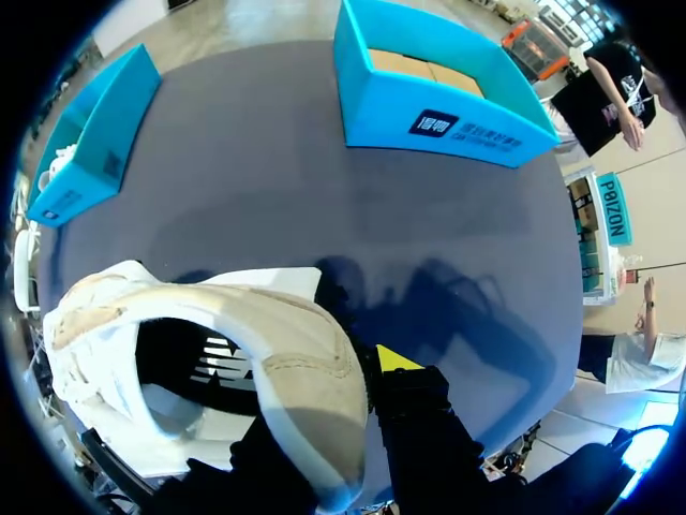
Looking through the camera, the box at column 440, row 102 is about 19.8 cm away.
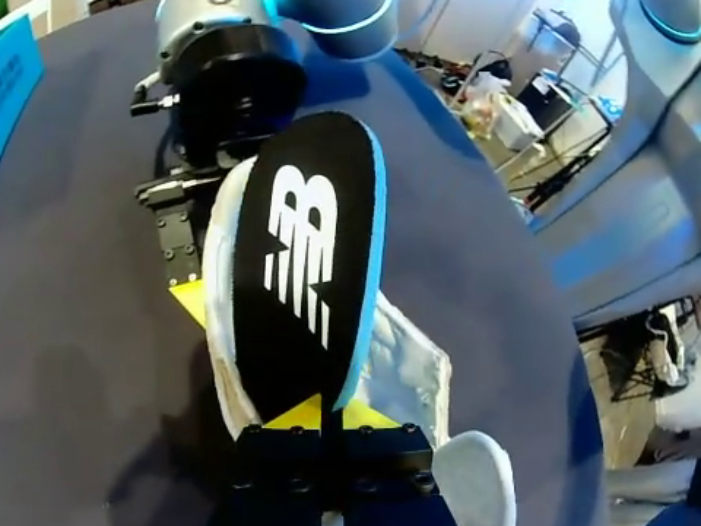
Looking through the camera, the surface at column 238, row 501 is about 5.4 cm away.
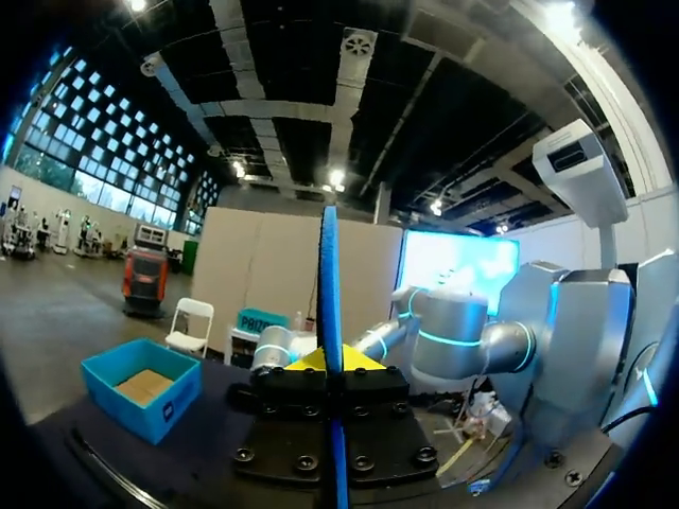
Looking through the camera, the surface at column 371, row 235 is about 221.9 cm away.
